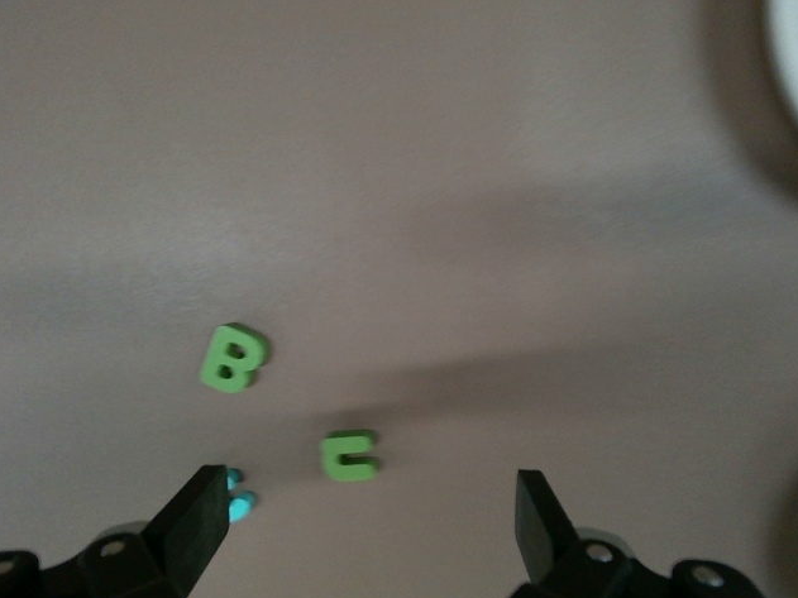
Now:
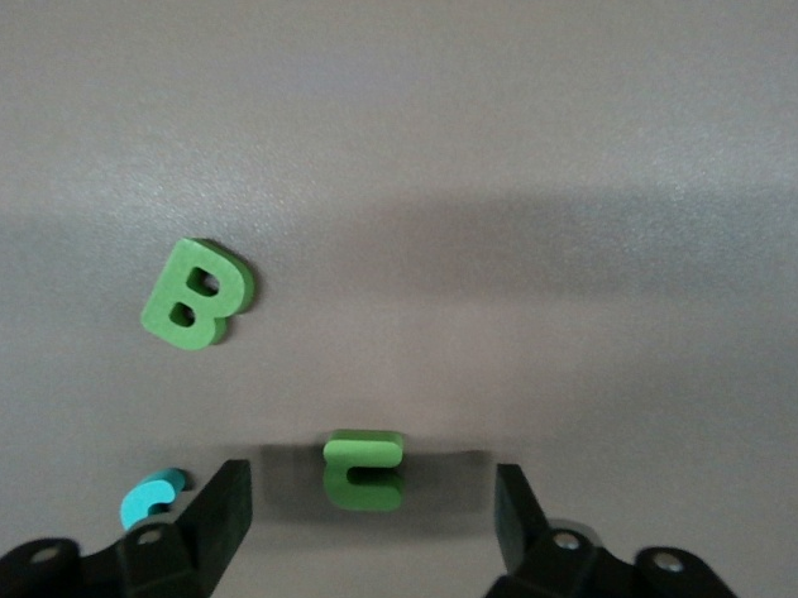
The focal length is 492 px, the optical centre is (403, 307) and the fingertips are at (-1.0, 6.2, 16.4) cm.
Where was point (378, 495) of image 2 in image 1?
[359, 470]
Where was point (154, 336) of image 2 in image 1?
[208, 386]
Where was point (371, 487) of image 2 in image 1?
[354, 465]
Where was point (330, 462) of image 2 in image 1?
[324, 452]
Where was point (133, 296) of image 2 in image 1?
[191, 363]
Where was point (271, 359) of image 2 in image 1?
[284, 392]
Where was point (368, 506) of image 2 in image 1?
[352, 477]
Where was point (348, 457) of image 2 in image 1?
[335, 448]
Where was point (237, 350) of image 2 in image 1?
[261, 389]
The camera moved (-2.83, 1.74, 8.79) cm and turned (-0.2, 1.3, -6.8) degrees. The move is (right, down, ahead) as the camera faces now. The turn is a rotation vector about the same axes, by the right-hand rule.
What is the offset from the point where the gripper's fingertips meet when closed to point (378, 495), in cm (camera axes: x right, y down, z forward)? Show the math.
Same point in image 1: (359, 470)
Lens distortion: small
Without the rotation = (359, 470) rotated by (0.2, -1.3, 6.8) degrees = (329, 462)
Disparity in x = 329 - 378 = -49 px
Pixels from centre = 329 - 403 = -74 px
Depth = (focal length * move right - pixels from centre * move ahead) / disparity = (492 * (-2.83) - (-74) * 8.79) / (-49) = (-1392.36 - (-650.46)) / (-49) = -741.9 / (-49) = 15.1 cm
Right of the camera = (x - centre x) * depth / focal length = (378 - 403) * 15.1 / 492 = -0.8 cm
Down from the camera = (y - centre y) * depth / focal length = (495 - 307) * 15.1 / 492 = 5.8 cm
Offset = (right, down, depth) - fingertips = (-0.8, 5.8, 15.1) - (-1.0, 6.2, 16.4) = (0.2, -0.4, -1.3) cm
If I closed now, would that point be between the fingertips? yes
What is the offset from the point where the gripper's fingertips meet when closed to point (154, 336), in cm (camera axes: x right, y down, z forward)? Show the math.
Same point in image 1: (208, 386)
Lens distortion: small
Without the rotation = (208, 386) rotated by (0.2, -1.3, 6.8) degrees = (187, 360)
Disparity in x = 187 - 154 = 33 px
Pixels from centre = 187 - 403 = -216 px
Depth = (focal length * move right - pixels from centre * move ahead) / disparity = (492 * (-2.83) - (-216) * 8.79) / 33 = (-1392.36 - (-1898.64)) / 33 = 506.28 / 33 = 15.3 cm
Right of the camera = (x - centre x) * depth / focal length = (154 - 403) * 15.3 / 492 = -7.7 cm
Down from the camera = (y - centre y) * depth / focal length = (336 - 307) * 15.3 / 492 = 0.9 cm
Offset = (right, down, depth) - fingertips = (-7.7, 0.9, 15.3) - (-1.0, 6.2, 16.4) = (-6.7, -5.3, -1.1) cm
If I closed now, would that point be between the fingertips? no
